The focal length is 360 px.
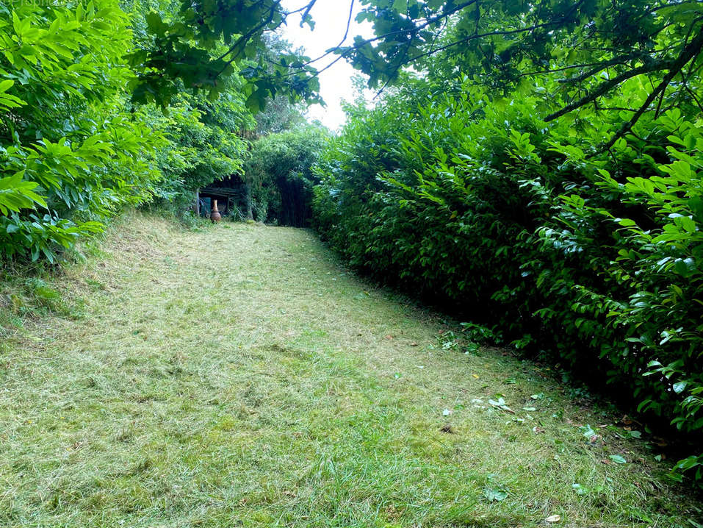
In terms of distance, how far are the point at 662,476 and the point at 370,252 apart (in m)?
4.77

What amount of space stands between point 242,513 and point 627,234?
2.74m

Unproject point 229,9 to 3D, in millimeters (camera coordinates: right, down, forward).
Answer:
(-468, -974, 1388)

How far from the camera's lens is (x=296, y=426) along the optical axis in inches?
89.7

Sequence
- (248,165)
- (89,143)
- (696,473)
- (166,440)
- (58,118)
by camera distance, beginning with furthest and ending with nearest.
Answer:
(248,165), (58,118), (89,143), (166,440), (696,473)

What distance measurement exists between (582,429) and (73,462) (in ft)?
9.86

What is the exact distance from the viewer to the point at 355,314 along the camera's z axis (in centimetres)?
459

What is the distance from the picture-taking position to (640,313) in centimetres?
194

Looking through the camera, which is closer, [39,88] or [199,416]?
[199,416]

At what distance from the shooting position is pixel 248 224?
1237 cm

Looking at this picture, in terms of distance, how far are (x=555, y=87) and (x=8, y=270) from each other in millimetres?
4913

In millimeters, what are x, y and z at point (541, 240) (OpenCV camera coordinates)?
(1563, -190, 2968)

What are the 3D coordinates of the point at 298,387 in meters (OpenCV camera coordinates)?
(-0.41, 0.96, 2.76)

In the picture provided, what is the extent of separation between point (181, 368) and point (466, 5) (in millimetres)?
3051

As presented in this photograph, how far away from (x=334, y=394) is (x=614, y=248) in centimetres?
220

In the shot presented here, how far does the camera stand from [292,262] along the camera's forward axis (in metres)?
7.20

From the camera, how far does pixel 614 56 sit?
1.83m

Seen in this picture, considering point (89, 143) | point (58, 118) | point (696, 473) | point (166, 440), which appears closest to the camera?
point (696, 473)

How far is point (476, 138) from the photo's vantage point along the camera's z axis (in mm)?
3854

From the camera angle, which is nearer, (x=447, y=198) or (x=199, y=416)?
(x=199, y=416)

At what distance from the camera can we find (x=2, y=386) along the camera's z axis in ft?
8.32

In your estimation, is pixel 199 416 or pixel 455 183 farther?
pixel 455 183

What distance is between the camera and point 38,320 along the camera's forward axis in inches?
135
